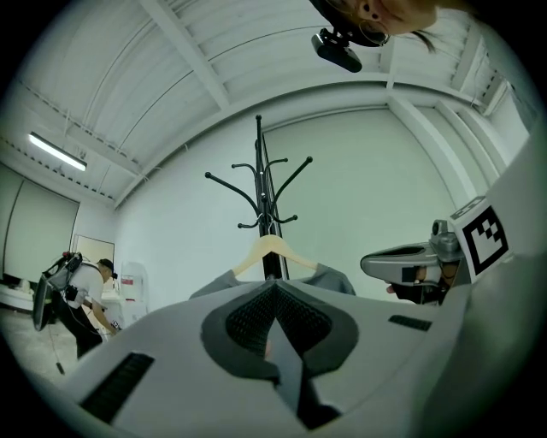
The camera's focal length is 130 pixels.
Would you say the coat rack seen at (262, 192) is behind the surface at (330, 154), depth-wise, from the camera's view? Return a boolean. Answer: false
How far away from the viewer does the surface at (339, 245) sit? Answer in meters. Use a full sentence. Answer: Looking through the camera, the surface at (339, 245) is about 0.802 meters away.
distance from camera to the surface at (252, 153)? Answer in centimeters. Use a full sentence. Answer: The camera is separated from the surface at (252, 153) by 100.7 centimeters.
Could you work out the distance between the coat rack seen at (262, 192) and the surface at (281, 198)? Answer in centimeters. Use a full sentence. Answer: Going straight from the coat rack seen at (262, 192) to the surface at (281, 198) covers 56.1 centimeters.
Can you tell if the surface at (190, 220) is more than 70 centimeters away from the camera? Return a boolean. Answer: true
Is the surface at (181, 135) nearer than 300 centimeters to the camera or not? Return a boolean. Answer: true
